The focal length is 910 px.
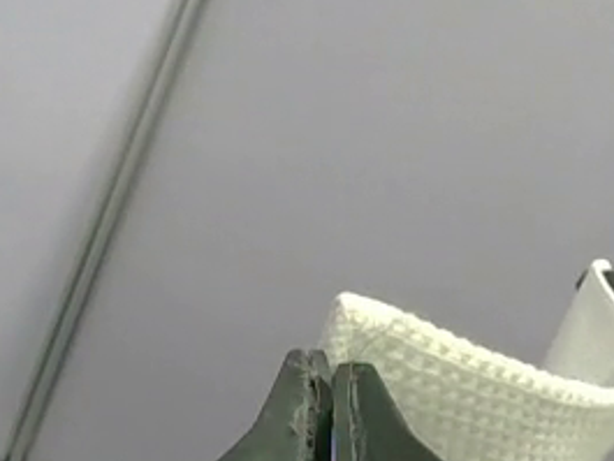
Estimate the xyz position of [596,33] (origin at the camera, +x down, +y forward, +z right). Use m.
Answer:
(-0.203, 0.930, 0.299)

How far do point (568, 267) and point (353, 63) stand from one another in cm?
34.4

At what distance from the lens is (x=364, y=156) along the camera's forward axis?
105.4cm

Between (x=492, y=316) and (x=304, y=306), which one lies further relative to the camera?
(x=304, y=306)

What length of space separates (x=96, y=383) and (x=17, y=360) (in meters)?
0.107

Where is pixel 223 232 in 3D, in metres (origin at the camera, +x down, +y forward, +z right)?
(0.003, 1.143, -0.103)

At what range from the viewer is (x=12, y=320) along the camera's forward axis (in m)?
1.183

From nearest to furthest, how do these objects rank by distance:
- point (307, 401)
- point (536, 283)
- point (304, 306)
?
point (307, 401) → point (536, 283) → point (304, 306)

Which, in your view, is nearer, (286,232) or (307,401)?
(307,401)

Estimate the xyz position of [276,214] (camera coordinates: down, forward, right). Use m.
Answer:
(-0.019, 1.107, -0.035)

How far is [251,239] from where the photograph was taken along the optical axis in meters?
1.124

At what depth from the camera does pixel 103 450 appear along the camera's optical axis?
1223 millimetres

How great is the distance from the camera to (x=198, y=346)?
1.157m

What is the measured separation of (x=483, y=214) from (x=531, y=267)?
3.10 inches

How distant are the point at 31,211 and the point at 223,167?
24.0 centimetres

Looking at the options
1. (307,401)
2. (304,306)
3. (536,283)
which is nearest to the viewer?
(307,401)

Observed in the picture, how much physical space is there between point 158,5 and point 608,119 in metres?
0.566

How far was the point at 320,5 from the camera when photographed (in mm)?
1088

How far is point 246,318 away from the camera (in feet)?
3.686

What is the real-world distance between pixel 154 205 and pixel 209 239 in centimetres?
9.9

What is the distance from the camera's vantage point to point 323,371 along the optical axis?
0.129 m

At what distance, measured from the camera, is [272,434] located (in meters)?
0.102
